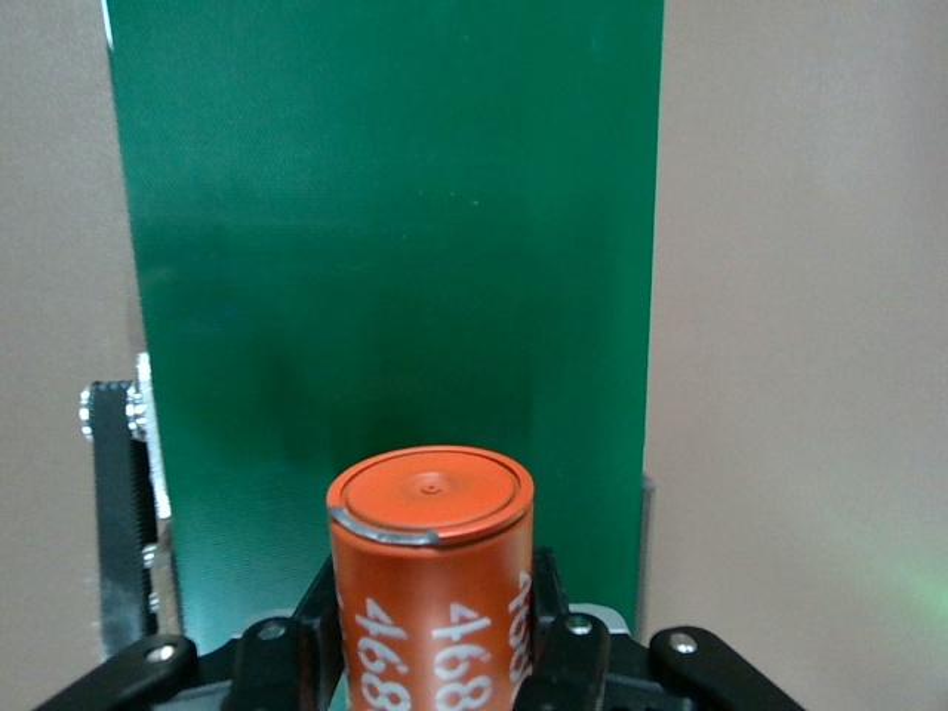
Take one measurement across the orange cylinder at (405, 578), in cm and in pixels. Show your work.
Real span ≈ 4.2 cm
Opposite edges: (336, 578), (531, 578)
Span in the image = 531 − 336 = 195 px
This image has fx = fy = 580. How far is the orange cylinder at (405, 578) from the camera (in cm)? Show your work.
Depth = focal length × real span ÷ span in the image = 580 × 4.2 ÷ 195 = 12.5 cm
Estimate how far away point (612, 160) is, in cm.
17.1
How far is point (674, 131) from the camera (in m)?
0.259
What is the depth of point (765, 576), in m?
0.325
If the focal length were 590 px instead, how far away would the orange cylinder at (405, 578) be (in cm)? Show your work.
Depth = focal length × real span ÷ span in the image = 590 × 4.2 ÷ 195 = 12.7 cm
